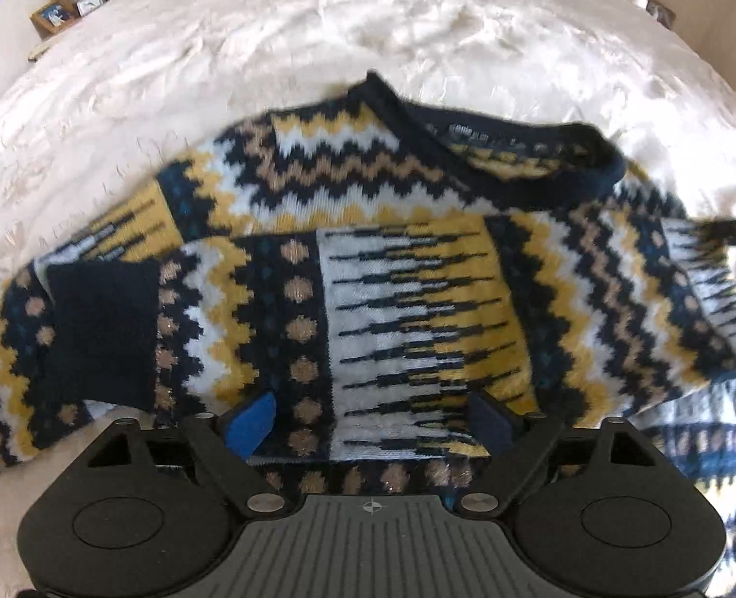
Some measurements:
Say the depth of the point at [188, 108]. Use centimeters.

Around 21.6 cm.

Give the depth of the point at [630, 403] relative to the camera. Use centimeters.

I'd estimate 13.0 cm.

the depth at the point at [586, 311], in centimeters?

15.2 cm, roughly.

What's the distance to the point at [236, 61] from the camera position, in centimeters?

I'd estimate 25.3 cm.

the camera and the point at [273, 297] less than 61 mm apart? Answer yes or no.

No.

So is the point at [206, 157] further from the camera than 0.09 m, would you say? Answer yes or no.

Yes.

